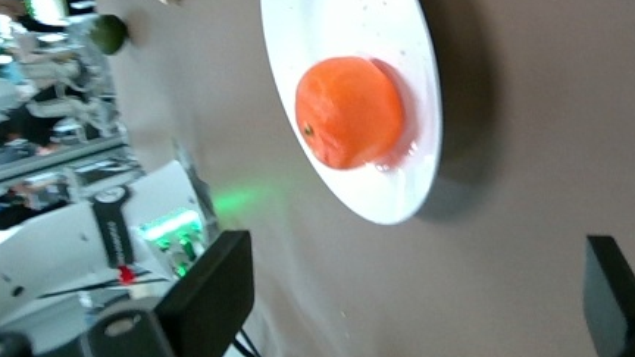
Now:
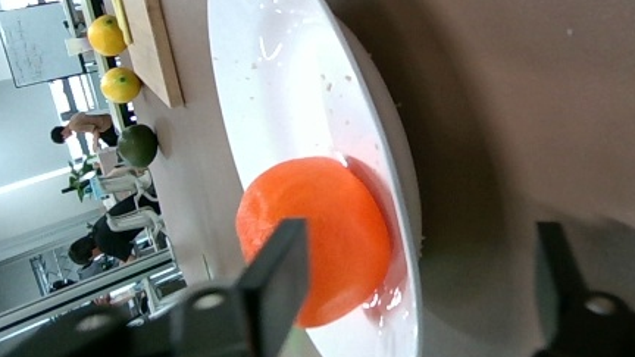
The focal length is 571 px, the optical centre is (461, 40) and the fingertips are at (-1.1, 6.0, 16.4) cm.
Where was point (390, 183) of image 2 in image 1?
[412, 79]
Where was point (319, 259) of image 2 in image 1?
[359, 124]
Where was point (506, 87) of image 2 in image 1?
[509, 23]
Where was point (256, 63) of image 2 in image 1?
out of view
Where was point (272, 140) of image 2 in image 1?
[305, 41]
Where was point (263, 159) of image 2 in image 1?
[296, 55]
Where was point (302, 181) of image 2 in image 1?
[348, 72]
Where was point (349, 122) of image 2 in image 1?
[379, 34]
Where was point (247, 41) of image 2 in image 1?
out of view
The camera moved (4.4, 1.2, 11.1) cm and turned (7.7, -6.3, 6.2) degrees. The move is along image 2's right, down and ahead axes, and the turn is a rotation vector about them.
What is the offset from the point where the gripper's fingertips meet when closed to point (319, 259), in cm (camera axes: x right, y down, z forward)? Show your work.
In image 1: (359, 124)
Lens distortion: small
With the camera's turn undone = (359, 124) rotated by (-7.7, 6.3, -6.2) degrees = (435, 210)
Shift in x = 435 − 319 = 116 px
Pixels from centre = 435 − 461 = -26 px
Depth = (focal length × move right − pixels from centre × move ahead) ÷ shift = (571 × 4.4 − (-26) × 11.1) ÷ 116 = (2512.4 − (-288.6)) ÷ 116 = 2801 ÷ 116 = 24.1 cm
Right of the camera = (x − centre x) × depth ÷ focal length = (319 − 461) × 24.1 ÷ 571 = -6.0 cm
Down from the camera = (y − centre y) × depth ÷ focal length = (259 − 40) × 24.1 ÷ 571 = 9.2 cm
Offset = (right, down, depth) − fingertips = (-6.0, 9.2, 24.1) − (-1.1, 6.0, 16.4) = (-4.9, 3.2, 7.7) cm
Between the fingers? no
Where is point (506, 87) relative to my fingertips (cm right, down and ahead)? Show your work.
In image 1: (509, 23)
Lens distortion: small
With the camera's turn undone = (509, 23) rotated by (-7.7, 6.3, -6.2) degrees = (575, 92)
Shift in x = 575 − 506 = 69 px
Pixels from centre = 575 − 461 = 114 px
Depth = (focal length × move right − pixels from centre × move ahead) ÷ shift = (571 × 4.4 − 114 × 11.1) ÷ 69 = (2512.4 − 1265.4) ÷ 69 = 1247 ÷ 69 = 18.1 cm
Right of the camera = (x − centre x) × depth ÷ focal length = (506 − 461) × 18.1 ÷ 571 = 1.4 cm
Down from the camera = (y − centre y) × depth ÷ focal length = (87 − 40) × 18.1 ÷ 571 = 1.5 cm
Offset = (right, down, depth) − fingertips = (1.4, 1.5, 18.1) − (-1.1, 6.0, 16.4) = (2.5, -4.5, 1.7) cm
Between the fingers? no
